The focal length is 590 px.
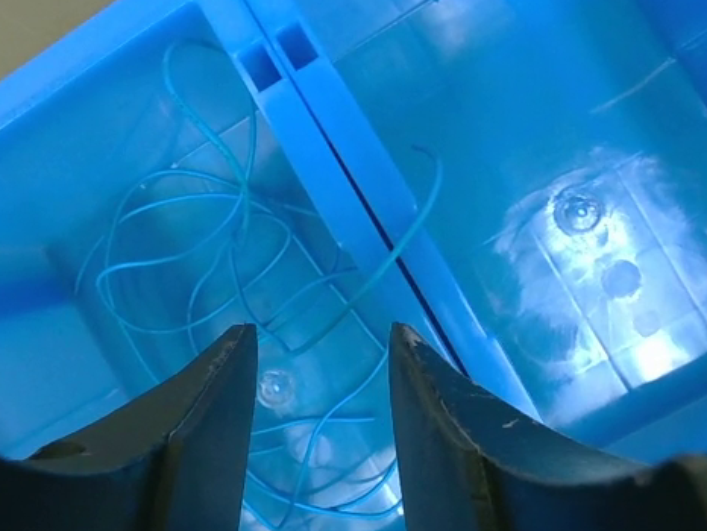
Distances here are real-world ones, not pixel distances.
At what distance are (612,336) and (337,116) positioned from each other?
171 mm

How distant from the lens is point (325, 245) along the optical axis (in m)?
0.261

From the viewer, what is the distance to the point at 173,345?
26.9cm

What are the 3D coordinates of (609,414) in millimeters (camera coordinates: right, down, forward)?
(110, 64, 261)

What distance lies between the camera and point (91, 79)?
160mm

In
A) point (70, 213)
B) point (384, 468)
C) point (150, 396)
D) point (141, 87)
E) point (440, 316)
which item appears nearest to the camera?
point (150, 396)

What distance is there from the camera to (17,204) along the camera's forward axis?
207mm

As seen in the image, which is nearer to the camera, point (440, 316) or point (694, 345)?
point (440, 316)

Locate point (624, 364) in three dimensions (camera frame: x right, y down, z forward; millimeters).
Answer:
(115, 43, 260)

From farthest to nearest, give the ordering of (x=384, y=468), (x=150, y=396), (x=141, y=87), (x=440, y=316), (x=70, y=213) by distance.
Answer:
1. (x=384, y=468)
2. (x=70, y=213)
3. (x=141, y=87)
4. (x=440, y=316)
5. (x=150, y=396)

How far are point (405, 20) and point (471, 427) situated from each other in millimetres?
213

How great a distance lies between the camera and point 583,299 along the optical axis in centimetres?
25.9

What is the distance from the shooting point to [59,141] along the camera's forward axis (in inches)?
7.18

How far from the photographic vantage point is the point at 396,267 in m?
0.153

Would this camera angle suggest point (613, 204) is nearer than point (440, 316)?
No

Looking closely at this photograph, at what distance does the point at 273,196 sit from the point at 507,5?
128mm

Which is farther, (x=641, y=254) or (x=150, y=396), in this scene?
(x=641, y=254)

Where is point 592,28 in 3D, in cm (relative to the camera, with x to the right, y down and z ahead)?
(10.0, -9.9, 25.3)

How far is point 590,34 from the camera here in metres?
0.253

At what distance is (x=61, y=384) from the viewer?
0.228 m

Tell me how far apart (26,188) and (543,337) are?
0.213 meters

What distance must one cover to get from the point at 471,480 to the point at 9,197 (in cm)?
19.4

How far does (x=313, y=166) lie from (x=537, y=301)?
5.69 inches
